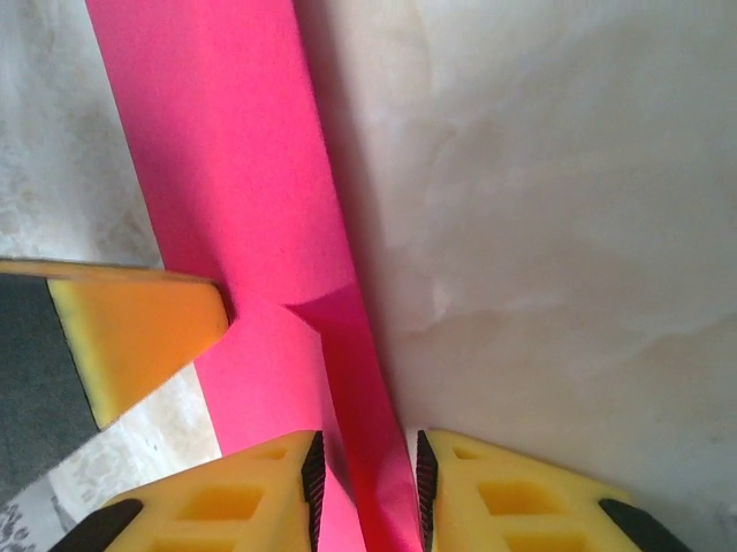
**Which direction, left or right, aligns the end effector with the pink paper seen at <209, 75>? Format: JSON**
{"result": "left"}

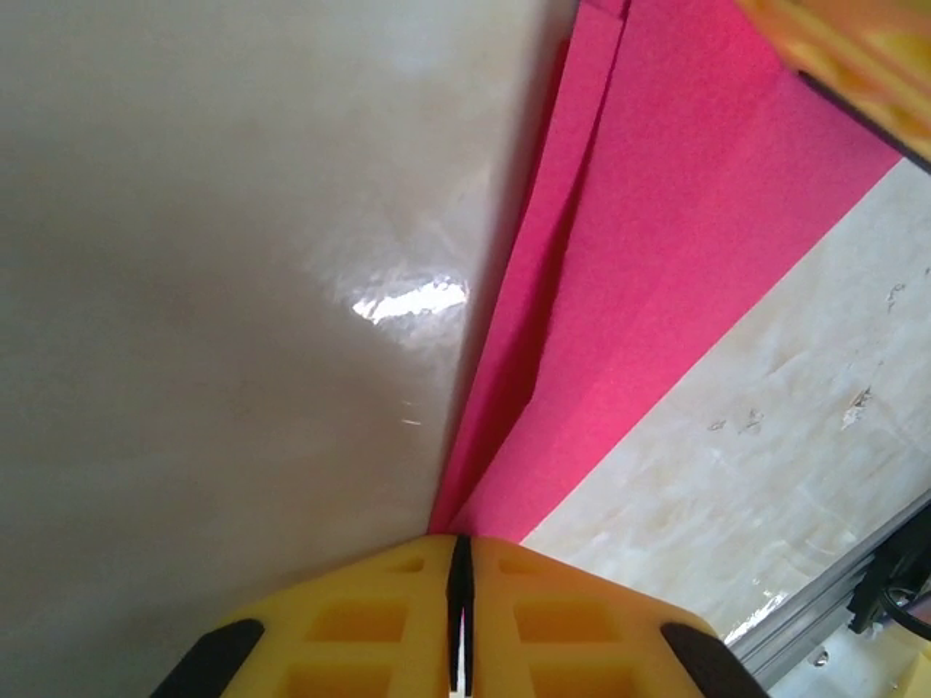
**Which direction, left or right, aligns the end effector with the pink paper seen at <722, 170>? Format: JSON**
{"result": "right"}

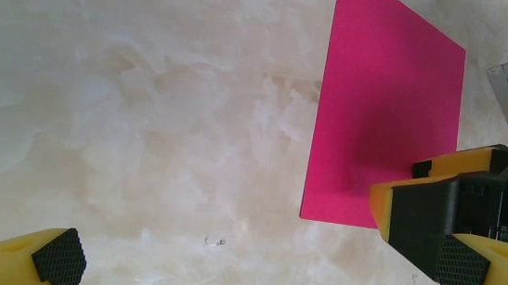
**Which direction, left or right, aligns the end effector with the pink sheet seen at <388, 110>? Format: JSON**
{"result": "right"}

